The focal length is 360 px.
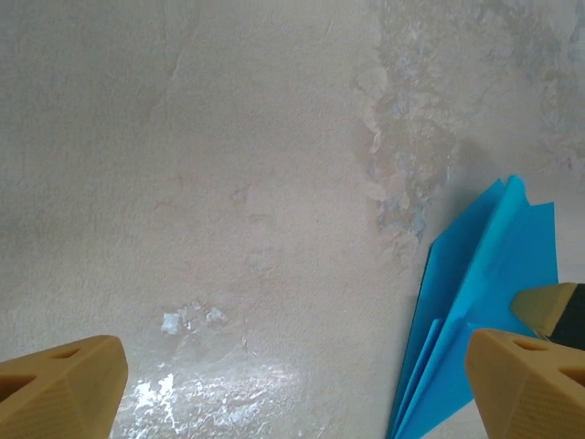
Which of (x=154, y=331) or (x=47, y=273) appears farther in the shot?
(x=154, y=331)

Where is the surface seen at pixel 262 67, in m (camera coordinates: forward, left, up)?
(0.166, 0.012, 0.070)

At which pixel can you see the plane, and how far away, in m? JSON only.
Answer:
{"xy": [484, 293], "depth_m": 0.244}

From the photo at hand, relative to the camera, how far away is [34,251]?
0.126 m

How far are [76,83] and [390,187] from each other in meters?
0.166

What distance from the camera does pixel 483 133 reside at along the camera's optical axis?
0.851 ft

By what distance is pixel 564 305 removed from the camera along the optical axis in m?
0.198

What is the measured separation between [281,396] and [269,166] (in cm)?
11.8

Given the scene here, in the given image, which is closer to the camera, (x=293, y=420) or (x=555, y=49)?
(x=293, y=420)

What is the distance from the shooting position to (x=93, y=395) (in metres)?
0.081

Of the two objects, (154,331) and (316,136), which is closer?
(154,331)

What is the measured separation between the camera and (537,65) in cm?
29.1

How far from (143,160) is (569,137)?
14.86 inches

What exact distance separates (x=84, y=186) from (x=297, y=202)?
0.095 metres

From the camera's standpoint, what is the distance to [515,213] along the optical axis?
0.254 metres

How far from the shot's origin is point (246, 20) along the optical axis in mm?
160

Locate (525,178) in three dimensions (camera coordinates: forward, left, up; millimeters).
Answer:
(295, -197, 32)

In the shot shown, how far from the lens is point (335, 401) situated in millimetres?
204
